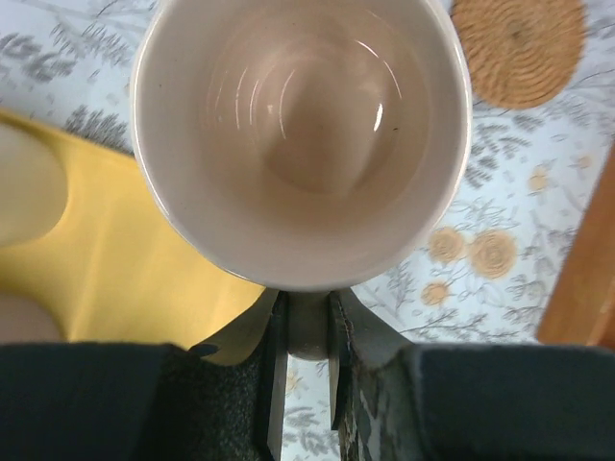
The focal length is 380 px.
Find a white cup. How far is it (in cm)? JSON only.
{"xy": [302, 125], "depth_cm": 14.0}
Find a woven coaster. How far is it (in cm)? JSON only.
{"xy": [522, 43], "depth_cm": 27.5}
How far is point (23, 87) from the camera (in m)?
0.25
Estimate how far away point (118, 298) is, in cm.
26.6
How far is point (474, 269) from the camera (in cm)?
29.5
